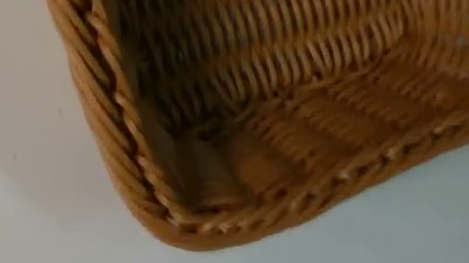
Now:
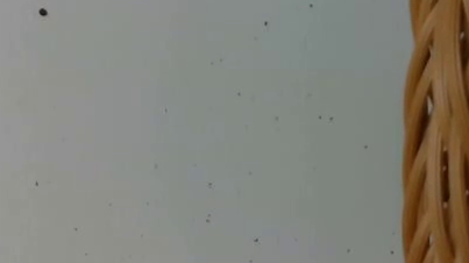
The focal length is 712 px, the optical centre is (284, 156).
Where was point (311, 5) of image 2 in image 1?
out of view
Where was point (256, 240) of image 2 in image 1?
out of view
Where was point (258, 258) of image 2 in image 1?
out of view
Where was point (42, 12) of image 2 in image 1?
out of view
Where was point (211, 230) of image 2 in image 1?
out of view
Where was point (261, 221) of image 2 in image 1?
out of view
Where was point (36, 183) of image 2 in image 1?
out of view
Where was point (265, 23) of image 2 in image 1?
out of view
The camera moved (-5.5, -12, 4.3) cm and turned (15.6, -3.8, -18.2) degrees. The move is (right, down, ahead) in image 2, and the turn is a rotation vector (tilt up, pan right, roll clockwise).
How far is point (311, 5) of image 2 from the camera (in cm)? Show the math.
In image 1: out of view, so can't triangulate
Depth by eye ~ 25.6 cm
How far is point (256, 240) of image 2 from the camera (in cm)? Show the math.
In image 1: out of view, so can't triangulate
Depth by eye ~ 24.6 cm
